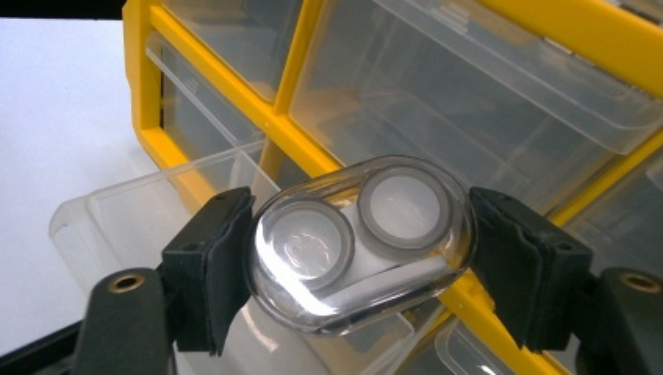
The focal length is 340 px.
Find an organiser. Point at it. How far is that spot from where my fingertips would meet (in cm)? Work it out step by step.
Where the fingertips would meet: at (357, 207), depth ≈ 11.2 cm
Organiser: at (433, 83), depth ≈ 11.8 cm
Forward = object depth − fingertip depth = 11.8 − 11.2 = 0.6 cm
Right of the fingertips ≈ 2.7 cm
Down from the fingertips ≈ -4.3 cm
Straight-line distance = √(forward² + right² + down²) = √(0.6² + 2.7² + (-4.3)²) = 5.1 cm
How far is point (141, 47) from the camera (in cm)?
22.3
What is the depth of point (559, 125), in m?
0.096
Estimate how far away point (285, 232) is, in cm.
7.4
